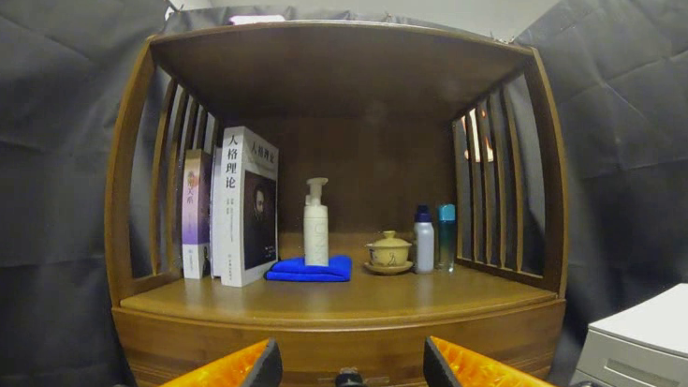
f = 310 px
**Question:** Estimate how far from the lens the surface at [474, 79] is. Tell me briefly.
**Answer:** About 45.0 cm.

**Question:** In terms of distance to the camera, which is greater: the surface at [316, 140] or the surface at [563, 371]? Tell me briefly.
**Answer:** Looks like the surface at [563, 371].

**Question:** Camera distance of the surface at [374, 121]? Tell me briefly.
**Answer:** That's 68.3 cm.

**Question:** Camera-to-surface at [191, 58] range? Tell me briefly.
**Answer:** About 36.4 cm.

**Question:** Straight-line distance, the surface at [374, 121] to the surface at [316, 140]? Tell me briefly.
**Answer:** They're about 14.2 cm apart.

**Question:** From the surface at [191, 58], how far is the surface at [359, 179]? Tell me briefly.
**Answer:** Estimated: 43.8 cm.

